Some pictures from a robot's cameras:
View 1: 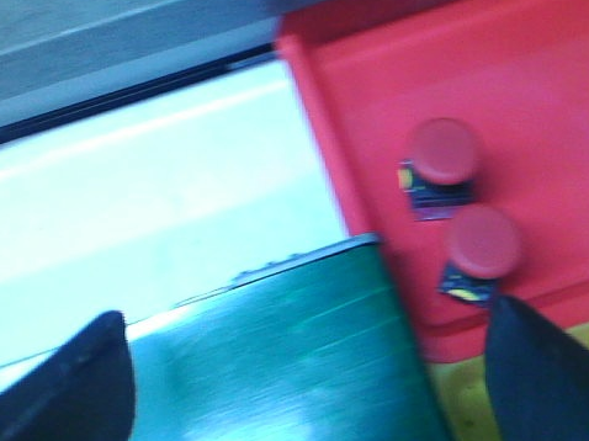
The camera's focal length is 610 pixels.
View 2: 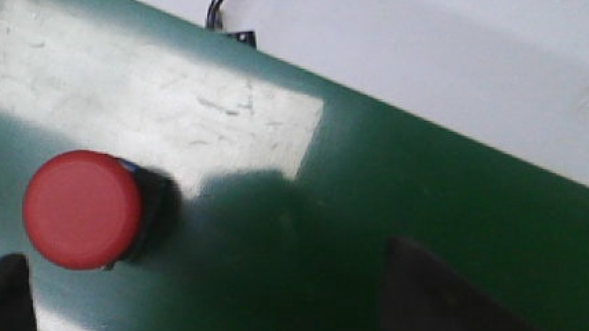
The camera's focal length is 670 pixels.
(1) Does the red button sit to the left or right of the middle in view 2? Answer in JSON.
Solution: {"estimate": "left"}
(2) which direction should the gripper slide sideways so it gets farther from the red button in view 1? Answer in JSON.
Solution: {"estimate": "left"}
